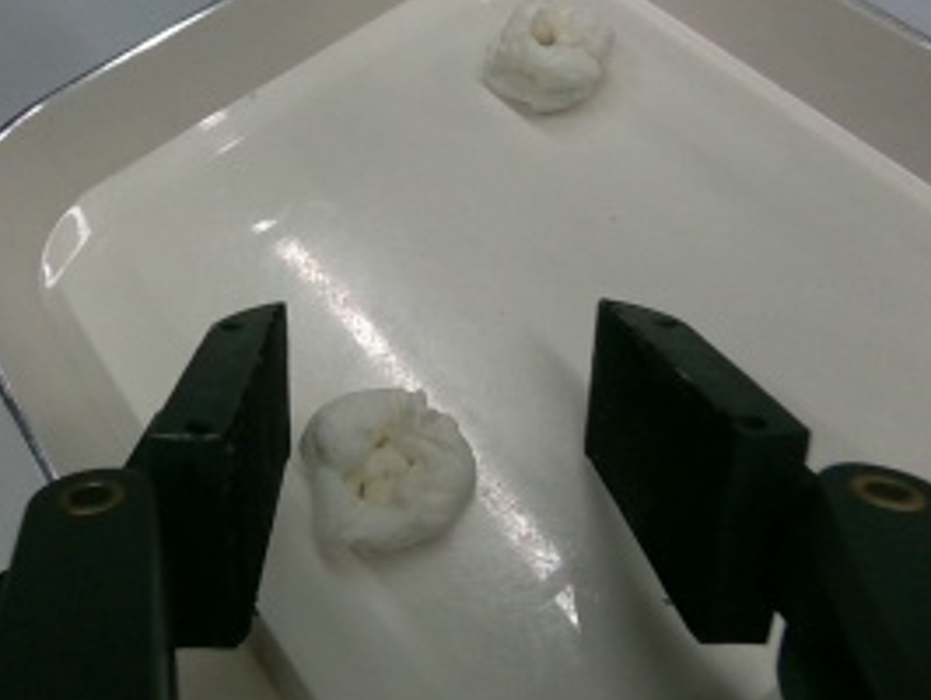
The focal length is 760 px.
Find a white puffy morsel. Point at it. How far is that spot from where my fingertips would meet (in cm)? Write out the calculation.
Where the fingertips would meet: pixel (436, 355), depth ≈ 11.2 cm
White puffy morsel: pixel (386, 449), depth ≈ 10.8 cm
Ahead = object depth − fingertip depth = 10.8 − 11.2 = -0.4 cm
Right of the fingertips ≈ -0.7 cm
Down from the fingertips ≈ 1.3 cm
Distance = √(ahead² + right² + down²) = √((-0.4)² + (-0.7)² + 1.3²) = 1.5 cm
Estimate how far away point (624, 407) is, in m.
0.085
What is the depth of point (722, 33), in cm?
14.7
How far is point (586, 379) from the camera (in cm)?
11.7
